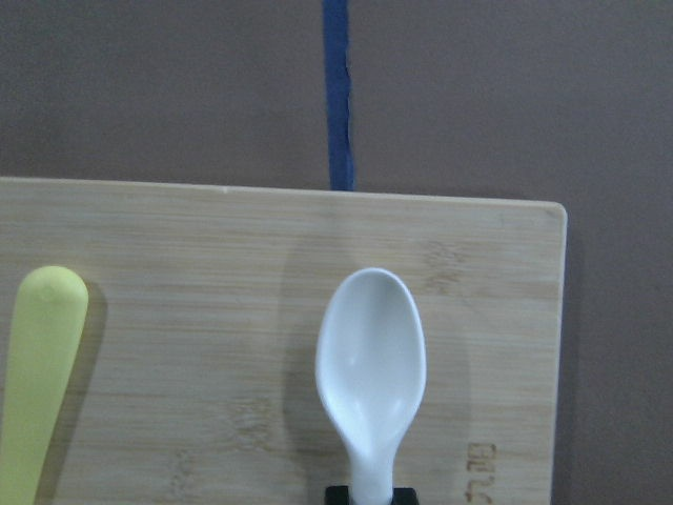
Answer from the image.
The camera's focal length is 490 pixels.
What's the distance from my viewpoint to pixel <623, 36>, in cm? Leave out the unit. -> 18.6
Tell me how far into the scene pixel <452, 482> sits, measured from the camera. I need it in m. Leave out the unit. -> 0.170
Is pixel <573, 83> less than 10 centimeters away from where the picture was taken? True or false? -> False
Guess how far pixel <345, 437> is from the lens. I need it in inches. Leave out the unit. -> 5.8
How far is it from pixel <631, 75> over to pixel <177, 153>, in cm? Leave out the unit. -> 17.5
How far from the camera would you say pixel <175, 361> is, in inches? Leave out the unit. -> 6.6
